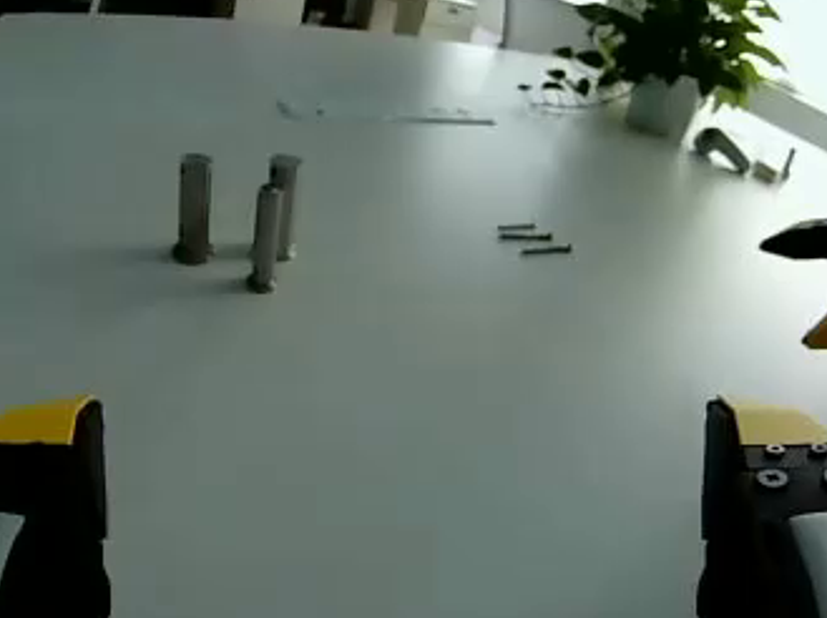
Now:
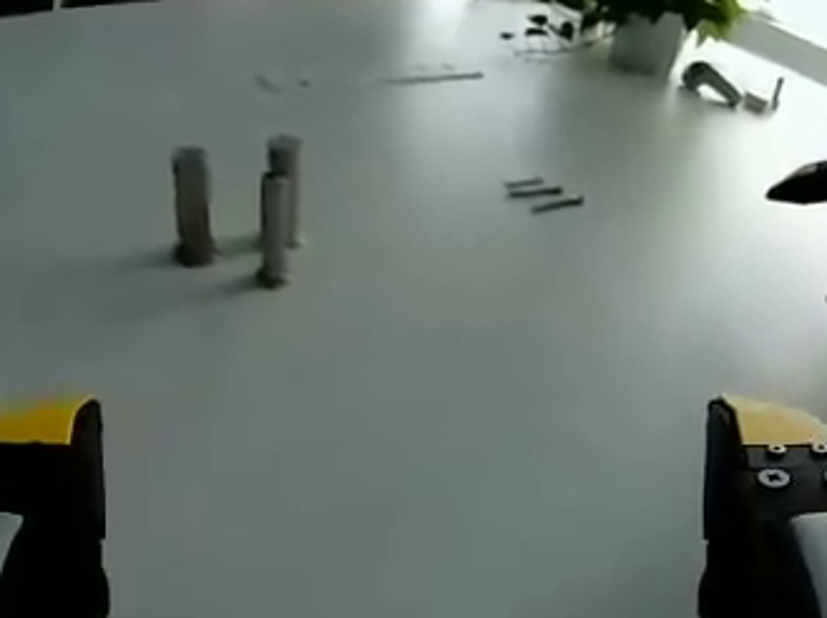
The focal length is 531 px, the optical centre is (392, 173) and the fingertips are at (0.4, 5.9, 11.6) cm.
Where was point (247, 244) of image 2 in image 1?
[241, 251]
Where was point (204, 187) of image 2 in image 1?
[207, 192]
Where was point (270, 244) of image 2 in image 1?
[261, 251]
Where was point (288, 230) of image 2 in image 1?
[279, 240]
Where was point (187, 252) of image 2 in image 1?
[184, 251]
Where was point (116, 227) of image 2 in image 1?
[121, 224]
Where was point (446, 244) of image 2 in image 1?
[436, 279]
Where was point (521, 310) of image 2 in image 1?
[502, 348]
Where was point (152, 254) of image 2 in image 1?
[151, 250]
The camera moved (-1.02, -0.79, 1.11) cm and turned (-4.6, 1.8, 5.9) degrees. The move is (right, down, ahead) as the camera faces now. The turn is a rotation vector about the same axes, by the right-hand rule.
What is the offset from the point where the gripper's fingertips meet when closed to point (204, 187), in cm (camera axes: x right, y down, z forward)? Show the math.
Same point in image 1: (207, 192)
Lens distortion: too large to triangulate
Estimated depth ≈ 27.1 cm
Right of the camera ≈ -10.0 cm
Down from the camera ≈ 0.7 cm
From the fingertips = (right, down, depth) - fingertips = (-10.0, 0.7, 27.1) - (0.4, 5.9, 11.6) = (-10.4, -5.2, 15.5) cm
If I closed now, would that point be between the fingertips? no
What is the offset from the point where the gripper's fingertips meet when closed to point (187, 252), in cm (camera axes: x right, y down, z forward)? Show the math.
Same point in image 1: (184, 251)
Lens distortion: too large to triangulate
Estimated depth ≈ 28.2 cm
Right of the camera ≈ -11.6 cm
Down from the camera ≈ 4.5 cm
From the fingertips = (right, down, depth) - fingertips = (-11.6, 4.5, 28.2) - (0.4, 5.9, 11.6) = (-12.0, -1.4, 16.6) cm
If I closed now, would that point be between the fingertips? no
